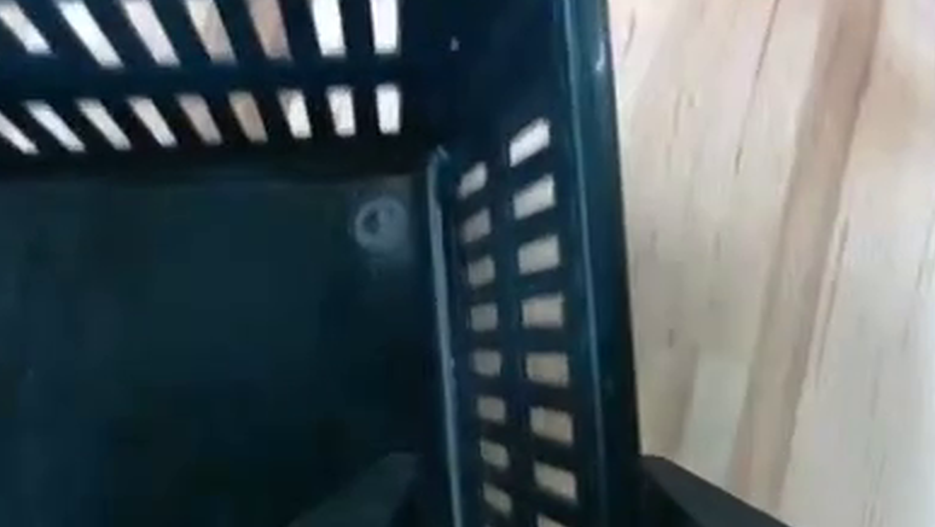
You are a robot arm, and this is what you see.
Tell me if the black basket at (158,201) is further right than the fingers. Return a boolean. false
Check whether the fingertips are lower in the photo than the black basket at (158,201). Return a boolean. true
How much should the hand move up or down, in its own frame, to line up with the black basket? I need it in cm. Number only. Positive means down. -3.6
